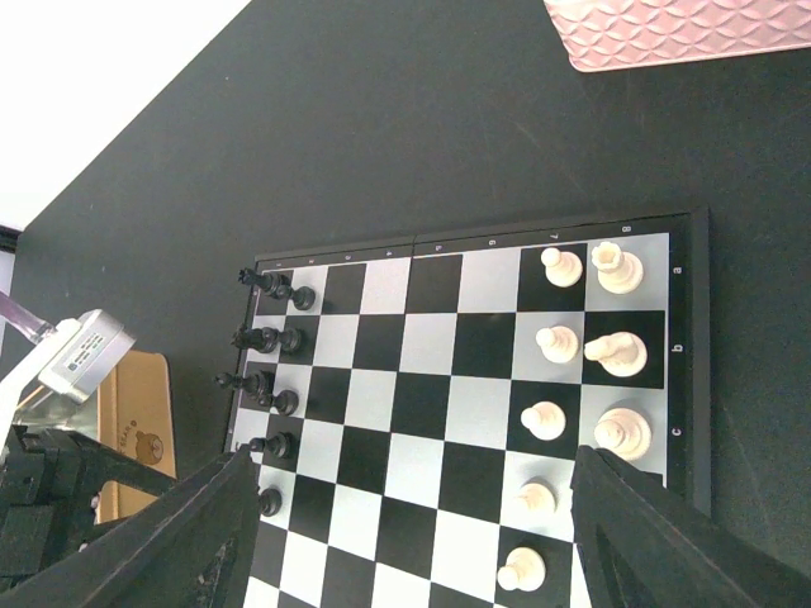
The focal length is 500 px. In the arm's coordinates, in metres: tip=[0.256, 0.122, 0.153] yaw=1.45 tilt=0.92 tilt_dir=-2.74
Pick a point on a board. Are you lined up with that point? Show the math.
Board: at (418, 367)
Where the gripper would land, going straight down: (600, 469)
Offset right in the image ≈ -0.082 m
Offset up in the image ≈ 0.050 m
Image right, in the arm's axes = (cos(yaw), sin(yaw)) = (cos(1.45), sin(1.45)) = (0.121, 0.993)
Image up, in the arm's axes = (-sin(yaw), cos(yaw)) = (-0.993, 0.121)
Move = offset right * image right + offset up * image up = -0.082 * (0.121, 0.993) + 0.050 * (-0.993, 0.121) = (-0.060, -0.075) m
New position = tip + move = (0.256, 0.122) + (-0.060, -0.075) = (0.196, 0.047) m
Length of the move = sqrt((-0.060)^2 + (-0.075)^2) = 0.096 m
Lined up (within 0.02 m)? 0.096 >= 0.02, so no
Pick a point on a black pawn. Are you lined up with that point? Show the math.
Black pawn: at (271, 497)
Where the gripper would land, going straight down: (600, 469)
Offset right in the image ≈ -0.181 m
Offset up in the image ≈ -0.018 m
Image right, in the arm's axes = (cos(yaw), sin(yaw)) = (cos(1.45), sin(1.45)) = (0.121, 0.993)
Image up, in the arm's axes = (-sin(yaw), cos(yaw)) = (-0.993, 0.121)
Move = offset right * image right + offset up * image up = -0.181 * (0.121, 0.993) + (-0.018) * (-0.993, 0.121) = (-0.004, -0.182) m
New position = tip + move = (0.256, 0.122) + (-0.004, -0.182) = (0.252, -0.060) m
Length of the move = sqrt((-0.004)^2 + (-0.182)^2) = 0.182 m
Lined up (within 0.02 m)? 0.182 >= 0.02, so no
